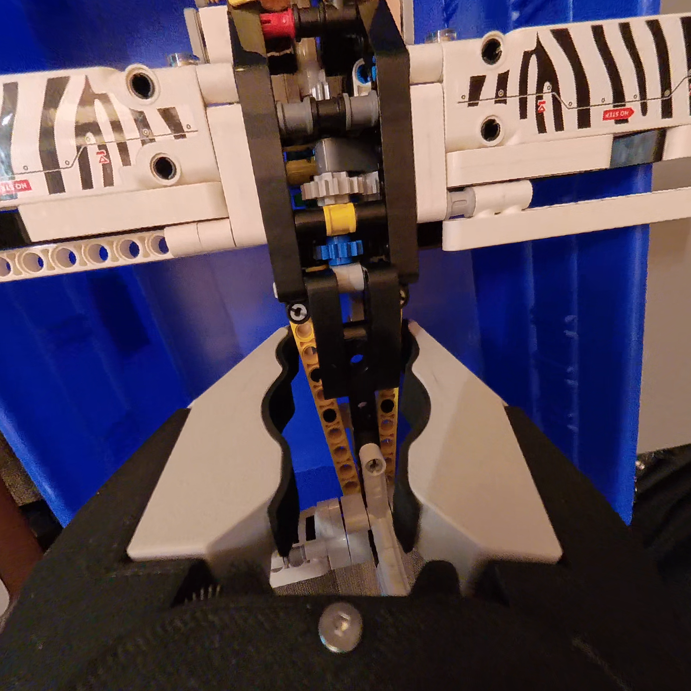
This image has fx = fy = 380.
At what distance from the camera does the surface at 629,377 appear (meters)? 0.136 meters.
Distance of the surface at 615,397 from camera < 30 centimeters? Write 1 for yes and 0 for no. 1
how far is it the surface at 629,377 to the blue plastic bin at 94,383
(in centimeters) 21.5 centimeters.
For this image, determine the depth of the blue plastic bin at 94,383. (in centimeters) 16.4 centimeters.
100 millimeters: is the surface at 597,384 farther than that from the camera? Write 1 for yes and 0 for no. 1
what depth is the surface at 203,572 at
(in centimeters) 6.0 centimeters.
